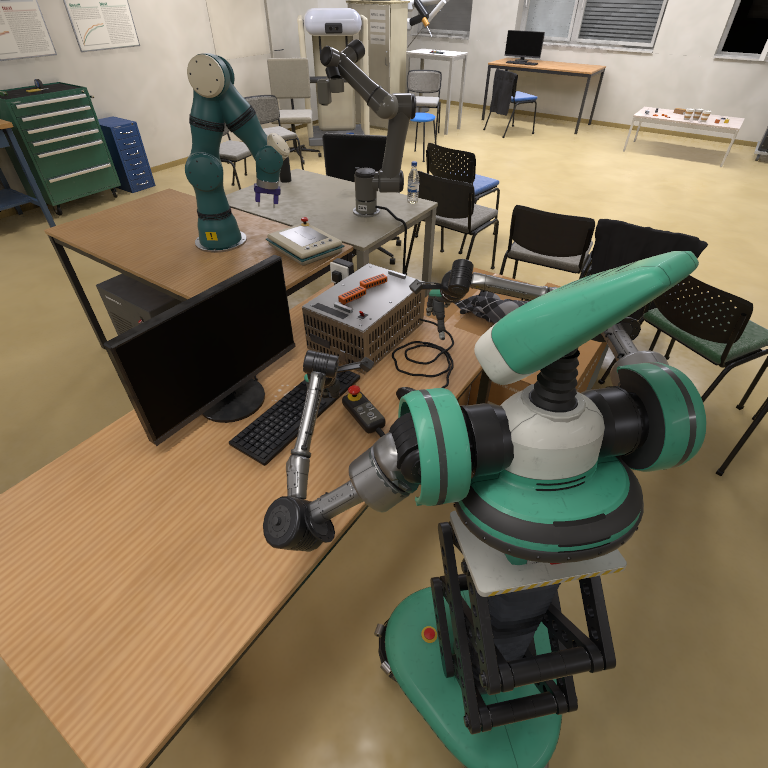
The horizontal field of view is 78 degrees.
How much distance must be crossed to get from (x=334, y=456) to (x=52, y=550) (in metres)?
0.68

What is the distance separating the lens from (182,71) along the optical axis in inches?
208.25

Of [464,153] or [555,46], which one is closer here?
[464,153]

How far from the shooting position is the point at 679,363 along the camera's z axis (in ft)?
9.25

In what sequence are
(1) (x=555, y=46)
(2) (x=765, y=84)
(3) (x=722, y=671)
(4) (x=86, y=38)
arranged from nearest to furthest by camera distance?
(3) (x=722, y=671) → (4) (x=86, y=38) → (2) (x=765, y=84) → (1) (x=555, y=46)

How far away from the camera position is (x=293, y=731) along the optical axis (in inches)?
57.05

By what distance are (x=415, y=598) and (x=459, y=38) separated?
879.6 cm

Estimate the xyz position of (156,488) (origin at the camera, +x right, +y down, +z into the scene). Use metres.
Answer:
(-0.583, 0.268, 1.216)

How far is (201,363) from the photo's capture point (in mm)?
1279

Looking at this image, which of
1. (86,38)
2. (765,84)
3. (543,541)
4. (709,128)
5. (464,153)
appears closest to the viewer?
(543,541)

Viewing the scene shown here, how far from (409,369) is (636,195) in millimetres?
4622

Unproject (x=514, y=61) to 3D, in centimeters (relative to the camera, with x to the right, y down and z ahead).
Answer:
(188.7, -466.3, 686.3)

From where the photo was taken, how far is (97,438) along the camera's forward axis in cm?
134.6

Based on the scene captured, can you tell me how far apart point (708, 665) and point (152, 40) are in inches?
259.80

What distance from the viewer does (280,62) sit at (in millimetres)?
5438

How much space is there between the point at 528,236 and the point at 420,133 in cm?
489.2

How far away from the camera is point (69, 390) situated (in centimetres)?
262.1

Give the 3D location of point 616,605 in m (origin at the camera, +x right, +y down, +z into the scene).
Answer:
(0.852, 0.812, 1.740)

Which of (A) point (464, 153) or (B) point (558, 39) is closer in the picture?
(A) point (464, 153)

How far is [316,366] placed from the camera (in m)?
0.99

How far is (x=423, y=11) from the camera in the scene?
6.26 metres

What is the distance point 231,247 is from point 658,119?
5.93 meters

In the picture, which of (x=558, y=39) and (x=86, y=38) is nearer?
(x=86, y=38)
